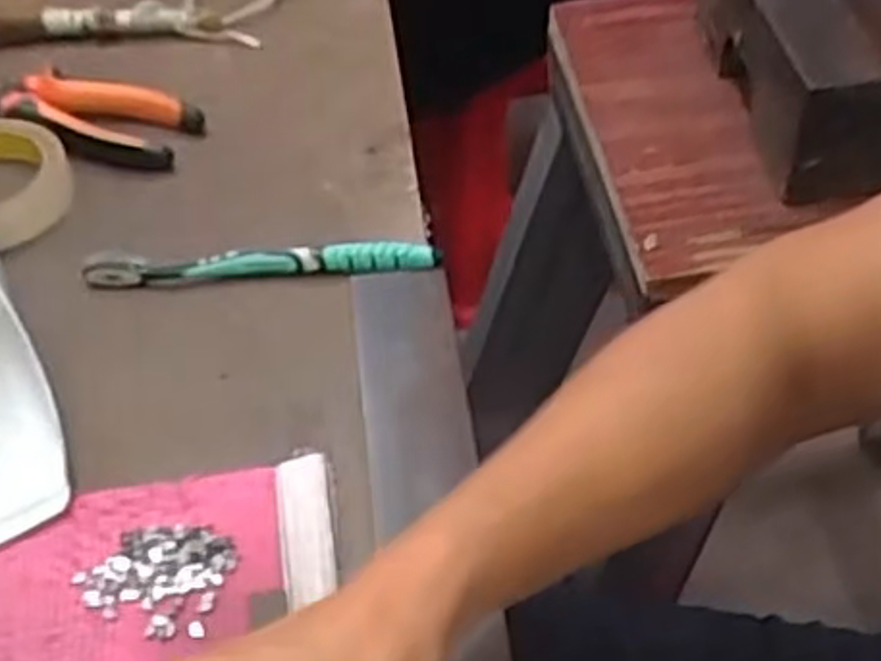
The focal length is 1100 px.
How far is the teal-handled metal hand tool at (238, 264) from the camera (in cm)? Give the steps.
Edges: (81, 275), (438, 255)
Actual size parallel to the image plane ≈ 18.7 cm
Size in pixels = sqrt((438 - 81)^2 + (275 - 255)^2) = 358 px
Distance from the camera = focal length * actual size / size in pixels = 1100 * 18.7 / 358 = 57.5 cm
